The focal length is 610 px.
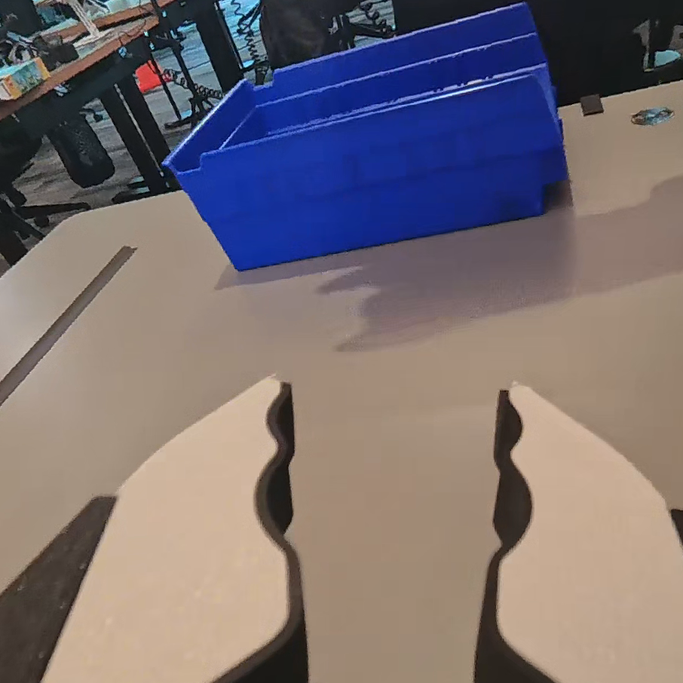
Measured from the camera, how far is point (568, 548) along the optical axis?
0.078m

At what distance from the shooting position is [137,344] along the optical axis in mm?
510

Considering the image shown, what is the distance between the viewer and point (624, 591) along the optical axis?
0.071 meters

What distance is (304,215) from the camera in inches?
20.00

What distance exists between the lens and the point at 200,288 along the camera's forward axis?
0.559 metres

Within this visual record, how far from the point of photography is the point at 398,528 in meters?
0.274

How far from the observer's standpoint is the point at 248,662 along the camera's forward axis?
6.4 centimetres

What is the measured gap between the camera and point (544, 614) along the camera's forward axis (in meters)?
0.068

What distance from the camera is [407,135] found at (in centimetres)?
44.9
